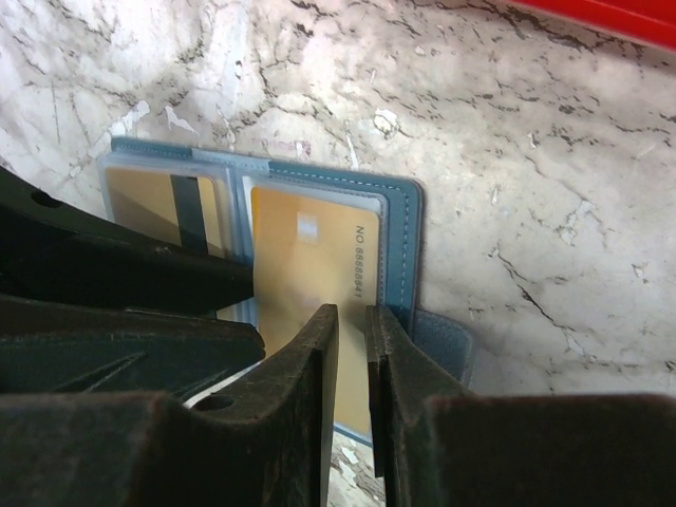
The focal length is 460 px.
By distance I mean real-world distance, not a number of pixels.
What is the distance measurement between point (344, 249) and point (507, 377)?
6.5 centimetres

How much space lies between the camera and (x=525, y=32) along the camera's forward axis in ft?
0.337

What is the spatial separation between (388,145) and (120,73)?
13.4cm

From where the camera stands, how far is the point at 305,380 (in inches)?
3.44

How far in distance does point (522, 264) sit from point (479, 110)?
42 millimetres

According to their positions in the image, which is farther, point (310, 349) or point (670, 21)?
point (310, 349)

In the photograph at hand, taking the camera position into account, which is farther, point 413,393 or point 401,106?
point 401,106

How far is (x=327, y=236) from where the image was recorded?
0.509 ft

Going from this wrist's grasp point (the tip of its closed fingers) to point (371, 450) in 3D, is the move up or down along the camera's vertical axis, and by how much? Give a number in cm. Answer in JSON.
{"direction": "down", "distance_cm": 5.9}

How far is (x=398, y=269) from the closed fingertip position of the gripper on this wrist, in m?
0.021

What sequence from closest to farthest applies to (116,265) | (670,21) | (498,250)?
(670,21) < (498,250) < (116,265)

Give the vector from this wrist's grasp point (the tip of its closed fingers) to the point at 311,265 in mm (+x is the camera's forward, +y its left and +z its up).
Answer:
(14, 15, 15)

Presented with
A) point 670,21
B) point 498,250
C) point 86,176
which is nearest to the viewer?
point 670,21

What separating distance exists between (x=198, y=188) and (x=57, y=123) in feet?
0.393

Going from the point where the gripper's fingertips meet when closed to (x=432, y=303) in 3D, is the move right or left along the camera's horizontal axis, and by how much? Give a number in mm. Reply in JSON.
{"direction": "right", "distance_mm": 24}

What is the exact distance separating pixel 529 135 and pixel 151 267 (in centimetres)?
13.5

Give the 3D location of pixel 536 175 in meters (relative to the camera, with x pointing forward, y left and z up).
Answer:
(0.111, -0.050, 0.019)

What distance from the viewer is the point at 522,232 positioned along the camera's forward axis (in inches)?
4.60

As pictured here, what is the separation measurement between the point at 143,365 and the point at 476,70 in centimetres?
12.9

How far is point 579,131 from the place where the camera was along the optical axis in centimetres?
10.2

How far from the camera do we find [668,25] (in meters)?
0.061

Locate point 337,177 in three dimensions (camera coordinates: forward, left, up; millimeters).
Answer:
(147, 0, 24)

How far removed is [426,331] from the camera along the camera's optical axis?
0.145 m

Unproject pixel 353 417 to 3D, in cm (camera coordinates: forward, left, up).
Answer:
(17.6, -0.6, -6.3)

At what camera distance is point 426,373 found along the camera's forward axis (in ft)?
0.285

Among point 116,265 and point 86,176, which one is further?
point 86,176

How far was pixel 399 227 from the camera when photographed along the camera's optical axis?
13.9 centimetres
